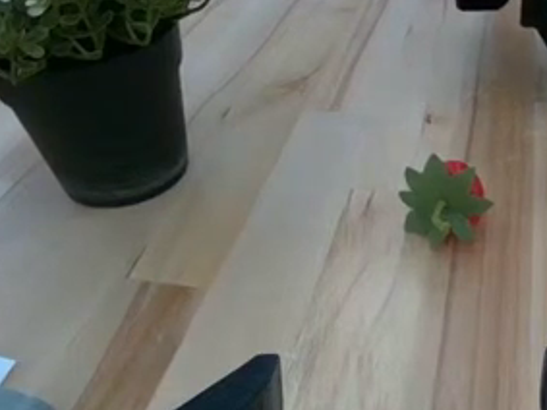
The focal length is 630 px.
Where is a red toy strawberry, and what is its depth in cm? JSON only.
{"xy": [445, 196], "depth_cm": 26.2}
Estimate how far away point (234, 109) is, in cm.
37.2
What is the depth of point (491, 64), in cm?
39.9
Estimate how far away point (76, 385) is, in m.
0.229
